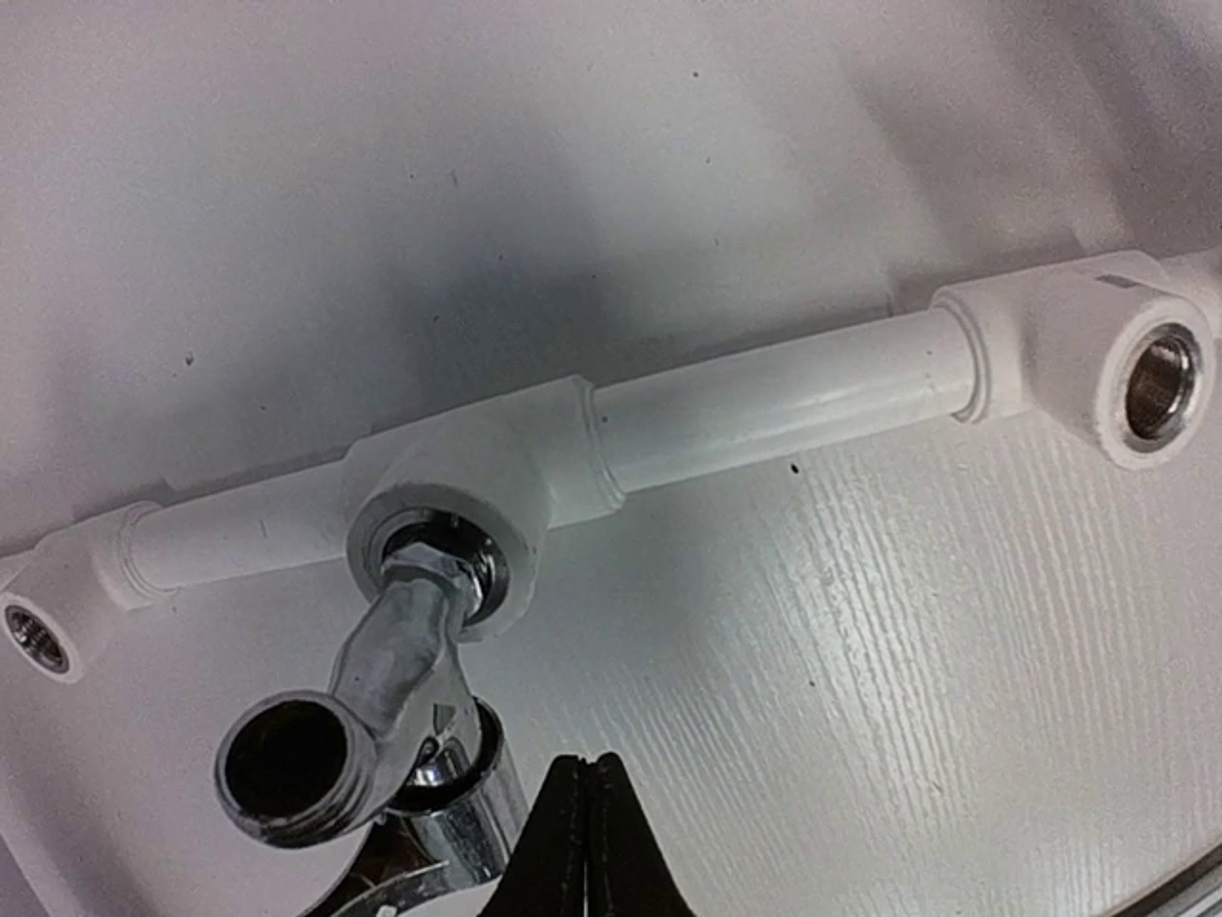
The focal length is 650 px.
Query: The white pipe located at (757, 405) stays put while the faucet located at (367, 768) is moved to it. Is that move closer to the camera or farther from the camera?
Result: farther
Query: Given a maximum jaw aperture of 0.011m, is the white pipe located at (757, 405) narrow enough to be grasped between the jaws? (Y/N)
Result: N
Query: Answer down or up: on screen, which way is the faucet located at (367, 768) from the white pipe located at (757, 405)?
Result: down
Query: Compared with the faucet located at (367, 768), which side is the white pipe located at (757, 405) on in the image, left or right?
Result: right
